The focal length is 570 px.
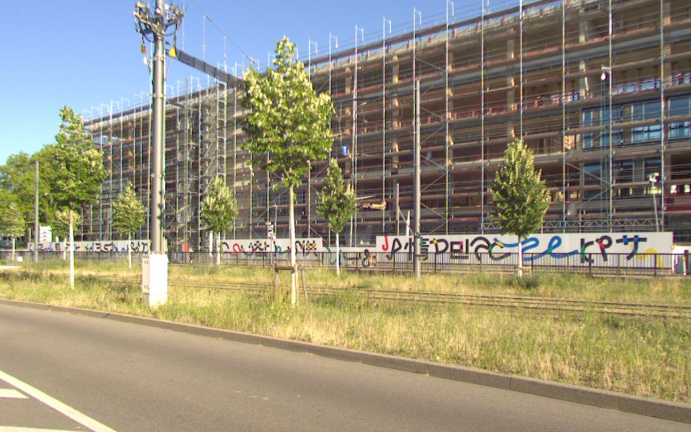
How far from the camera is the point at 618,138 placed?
43081 mm

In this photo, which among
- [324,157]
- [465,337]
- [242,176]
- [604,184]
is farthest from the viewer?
[242,176]

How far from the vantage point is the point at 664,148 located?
1580 inches

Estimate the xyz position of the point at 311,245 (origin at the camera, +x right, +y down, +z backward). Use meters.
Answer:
(-3.33, 2.73, -53.75)

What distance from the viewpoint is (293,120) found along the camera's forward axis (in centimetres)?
1281

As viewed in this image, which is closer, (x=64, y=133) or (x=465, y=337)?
(x=465, y=337)

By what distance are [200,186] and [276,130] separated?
54.1m

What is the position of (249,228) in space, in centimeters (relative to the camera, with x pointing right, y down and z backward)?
(-1088, 135, -6322)

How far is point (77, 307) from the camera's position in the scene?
13334mm

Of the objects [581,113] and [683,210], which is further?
[581,113]

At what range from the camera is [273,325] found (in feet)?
32.9

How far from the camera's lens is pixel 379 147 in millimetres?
56719

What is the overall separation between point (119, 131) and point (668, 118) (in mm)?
65164

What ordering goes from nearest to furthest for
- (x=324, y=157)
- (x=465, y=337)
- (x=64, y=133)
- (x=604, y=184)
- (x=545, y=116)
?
(x=465, y=337) < (x=324, y=157) < (x=64, y=133) < (x=604, y=184) < (x=545, y=116)

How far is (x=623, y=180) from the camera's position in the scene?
41.9m

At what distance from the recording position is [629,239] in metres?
34.6

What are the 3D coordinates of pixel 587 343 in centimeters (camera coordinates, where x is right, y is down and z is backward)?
(335, 173, -800)

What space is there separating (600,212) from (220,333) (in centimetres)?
3902

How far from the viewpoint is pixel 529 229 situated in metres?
24.2

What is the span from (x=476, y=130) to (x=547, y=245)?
50.3ft

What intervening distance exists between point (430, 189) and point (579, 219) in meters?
19.8

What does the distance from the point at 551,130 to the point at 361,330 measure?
44.8m

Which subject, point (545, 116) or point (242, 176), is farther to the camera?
point (242, 176)
